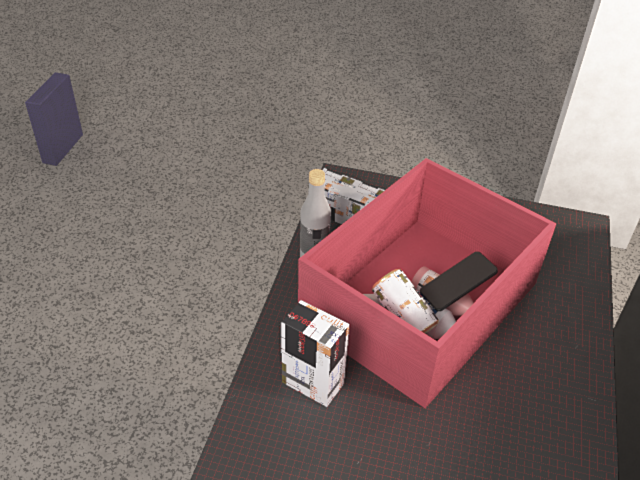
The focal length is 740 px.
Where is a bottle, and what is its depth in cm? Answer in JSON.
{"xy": [314, 213], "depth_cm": 143.5}
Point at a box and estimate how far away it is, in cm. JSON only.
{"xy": [314, 352], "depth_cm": 121.6}
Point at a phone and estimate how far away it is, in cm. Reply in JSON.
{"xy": [458, 281], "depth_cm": 139.9}
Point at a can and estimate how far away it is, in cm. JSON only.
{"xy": [404, 301], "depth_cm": 130.9}
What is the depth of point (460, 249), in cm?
159.1
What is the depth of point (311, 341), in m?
1.202
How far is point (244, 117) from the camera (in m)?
3.250
